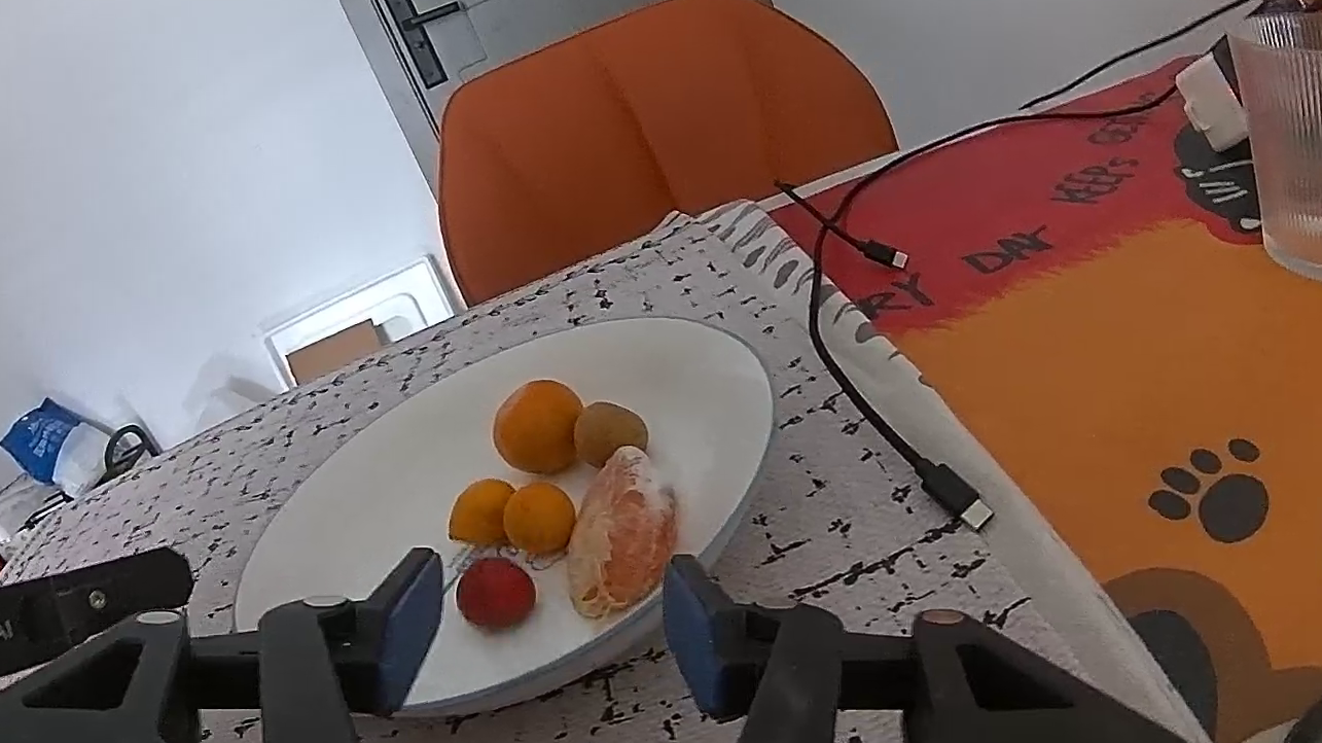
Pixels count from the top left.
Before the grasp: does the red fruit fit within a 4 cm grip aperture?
yes
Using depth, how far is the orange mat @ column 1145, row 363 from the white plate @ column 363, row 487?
Straight-line distance, the orange mat to the white plate: 32.0 cm.
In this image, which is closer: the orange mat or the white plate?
Of the white plate and the orange mat, the one nearer the lens is the orange mat.
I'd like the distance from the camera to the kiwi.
Along the camera's viewing axis, the kiwi is 28.3 cm out.
